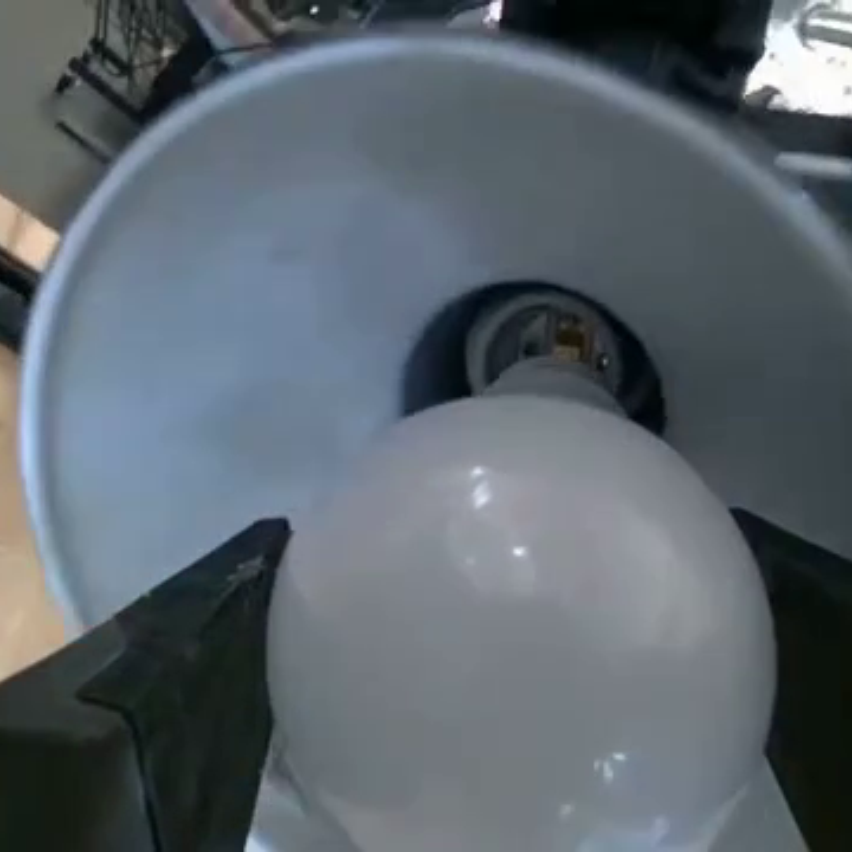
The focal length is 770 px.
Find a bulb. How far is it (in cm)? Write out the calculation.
Position in the image: (521, 663)
Edge pixels: (270, 623), (767, 623)
Apparent size = 767 - 270 = 497 px
Real size ≈ 5.5 cm
Depth = focal length × real size / apparent size = 770 × 5.5 / 497 = 8.5 cm
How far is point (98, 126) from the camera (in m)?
2.734
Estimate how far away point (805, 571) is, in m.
0.084
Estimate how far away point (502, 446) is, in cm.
8.4
